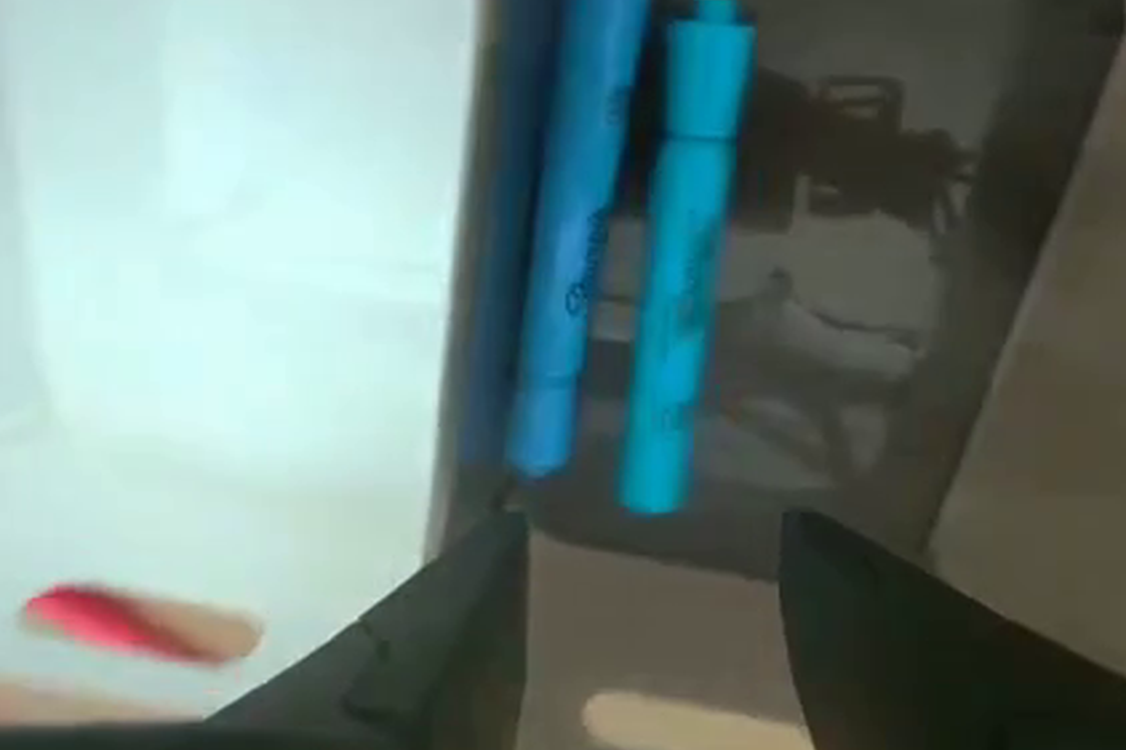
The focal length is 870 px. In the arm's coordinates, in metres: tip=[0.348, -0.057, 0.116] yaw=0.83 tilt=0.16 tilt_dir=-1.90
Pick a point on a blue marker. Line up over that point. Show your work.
Blue marker: at (708, 73)
Spot straight below the gripper: (690, 299)
Error right in the picture ≈ 0.001 m
Error up in the picture ≈ 0.051 m
Picture right, in the arm's axes = (cos(yaw), sin(yaw)) = (cos(0.83), sin(0.83)) = (0.675, 0.738)
Picture up, in the arm's axes = (-sin(yaw), cos(yaw)) = (-0.738, 0.675)
Move = error right × picture right + error up × picture up = 0.001 × (0.675, 0.738) + 0.051 × (-0.738, 0.675) = (-0.037, 0.035) m
Target = tip + move = (0.348, -0.057) + (-0.037, 0.035) = (0.311, -0.022) m
Length of the move = √((-0.037)² + 0.035²) = 0.051 m
Lined up to begin with (within 0.02 m)? 0.051 ≥ 0.02, so no
